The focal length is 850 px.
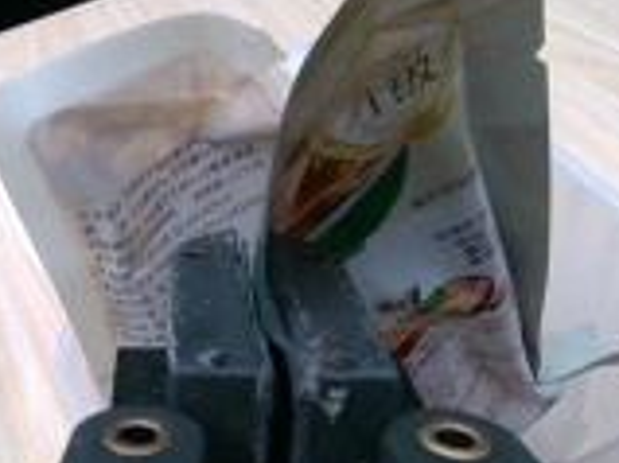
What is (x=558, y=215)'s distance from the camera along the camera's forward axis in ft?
0.789

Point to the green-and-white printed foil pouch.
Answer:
(418, 138)

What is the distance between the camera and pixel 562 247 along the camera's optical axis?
24.3cm

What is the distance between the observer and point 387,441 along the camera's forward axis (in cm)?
7.0

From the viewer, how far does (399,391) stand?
0.076 metres

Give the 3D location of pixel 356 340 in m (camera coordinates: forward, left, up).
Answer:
(0.082, -0.004, -0.010)

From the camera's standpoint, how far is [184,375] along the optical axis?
0.074m

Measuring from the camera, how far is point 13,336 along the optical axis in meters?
0.320

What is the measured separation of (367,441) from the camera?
76mm

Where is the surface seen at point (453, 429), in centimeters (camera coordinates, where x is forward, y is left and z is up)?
(7.2, -1.1, -1.6)

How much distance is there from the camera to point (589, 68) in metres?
0.422
